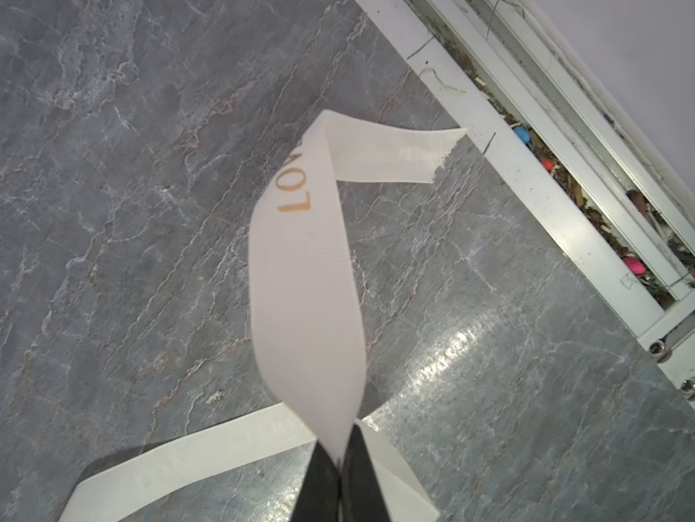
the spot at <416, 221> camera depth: 17.7 centimetres.
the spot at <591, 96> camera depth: 21.5 centimetres.
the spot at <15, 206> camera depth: 17.6 centimetres.
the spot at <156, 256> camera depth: 17.9 centimetres.
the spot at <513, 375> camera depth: 18.8 centimetres.
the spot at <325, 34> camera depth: 16.4 centimetres.
